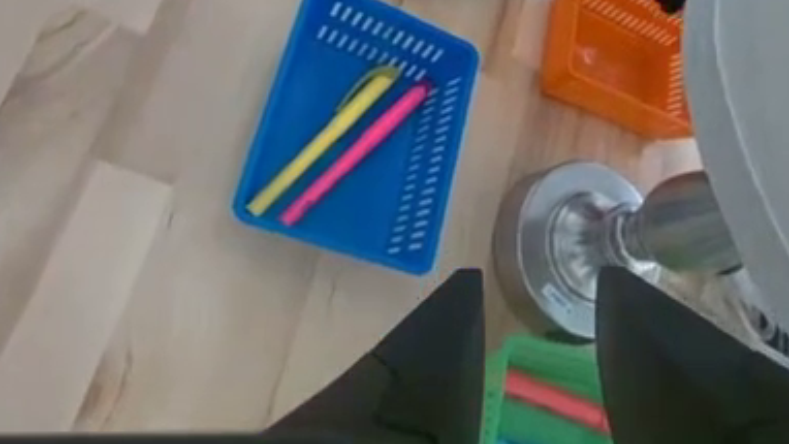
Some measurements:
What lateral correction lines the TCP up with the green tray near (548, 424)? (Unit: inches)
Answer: 1.4 in to the right
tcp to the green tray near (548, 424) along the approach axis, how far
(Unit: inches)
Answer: 10.6 in
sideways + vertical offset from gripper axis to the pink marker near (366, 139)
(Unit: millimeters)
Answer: 82 mm to the left, then 69 mm down
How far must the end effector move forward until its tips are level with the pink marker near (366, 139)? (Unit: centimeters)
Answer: 31.1 cm
